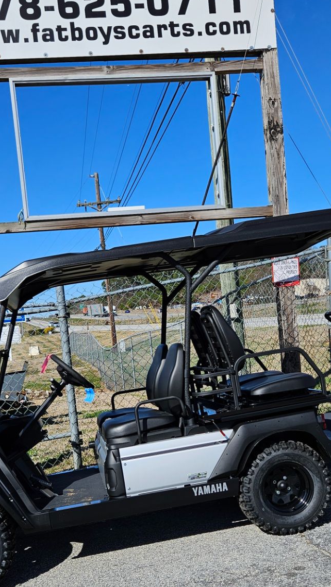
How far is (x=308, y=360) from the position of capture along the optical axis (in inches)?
176

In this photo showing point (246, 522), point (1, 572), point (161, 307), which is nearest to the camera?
point (1, 572)

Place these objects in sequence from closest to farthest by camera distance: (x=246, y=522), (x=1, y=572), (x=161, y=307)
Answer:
(x=1, y=572), (x=246, y=522), (x=161, y=307)

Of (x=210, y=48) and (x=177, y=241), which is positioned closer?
(x=177, y=241)

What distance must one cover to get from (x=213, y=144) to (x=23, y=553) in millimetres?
5809

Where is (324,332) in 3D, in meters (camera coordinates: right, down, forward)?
(3.67, 0.94, 14.11)

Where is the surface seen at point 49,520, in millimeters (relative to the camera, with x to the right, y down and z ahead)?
(-731, 1431, 3667)

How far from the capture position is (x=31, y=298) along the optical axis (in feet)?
15.2

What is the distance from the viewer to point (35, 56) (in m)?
6.22

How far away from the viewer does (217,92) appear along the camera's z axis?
773 cm

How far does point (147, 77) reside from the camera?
6543mm

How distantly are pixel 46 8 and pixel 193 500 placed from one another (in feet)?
16.2

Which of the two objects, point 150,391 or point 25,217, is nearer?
point 150,391

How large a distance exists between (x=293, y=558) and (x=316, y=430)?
0.90 m

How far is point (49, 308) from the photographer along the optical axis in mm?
5587

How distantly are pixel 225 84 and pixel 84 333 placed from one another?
45.5ft

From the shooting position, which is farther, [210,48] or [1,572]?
[210,48]

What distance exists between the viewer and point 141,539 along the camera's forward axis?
420 centimetres

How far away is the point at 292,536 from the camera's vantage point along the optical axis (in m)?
3.96

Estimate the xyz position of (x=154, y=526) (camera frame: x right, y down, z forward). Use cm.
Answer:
(-8, 178, 445)

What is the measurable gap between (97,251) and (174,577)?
80.8 inches

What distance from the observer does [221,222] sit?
9.10 meters

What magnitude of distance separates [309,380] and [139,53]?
12.8 feet
